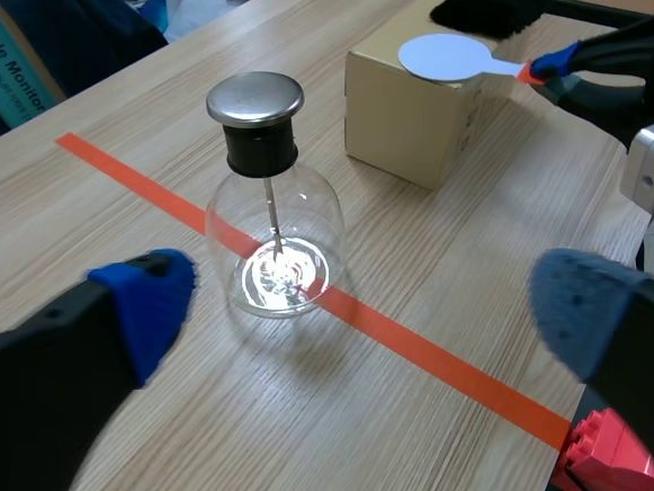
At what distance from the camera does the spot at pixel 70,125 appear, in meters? Estimated at 0.486 m.
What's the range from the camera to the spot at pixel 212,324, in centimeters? The depth is 31.6 cm.
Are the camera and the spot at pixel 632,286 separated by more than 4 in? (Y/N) N
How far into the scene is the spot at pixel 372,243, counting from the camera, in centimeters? The camera is 35.6 cm from the spot at pixel 372,243.
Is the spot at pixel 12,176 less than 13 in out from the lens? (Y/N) N
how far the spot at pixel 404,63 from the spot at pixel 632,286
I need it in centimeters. 28.7 cm or so.
